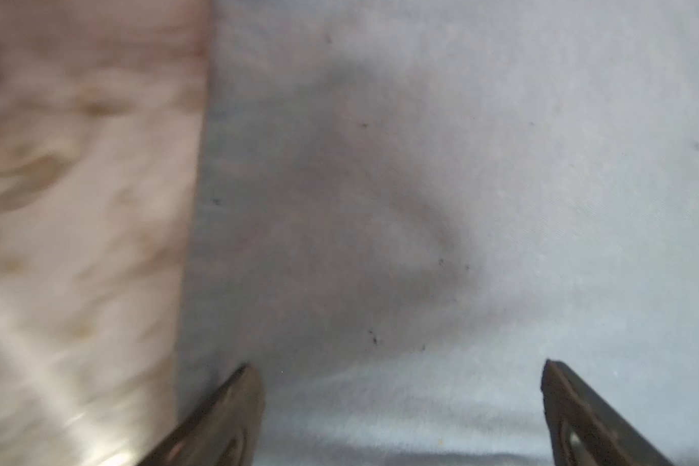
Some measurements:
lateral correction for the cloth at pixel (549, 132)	Right
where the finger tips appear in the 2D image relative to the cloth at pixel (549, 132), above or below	Below
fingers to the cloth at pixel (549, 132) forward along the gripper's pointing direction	6.5 cm
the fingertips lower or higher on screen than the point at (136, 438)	Higher
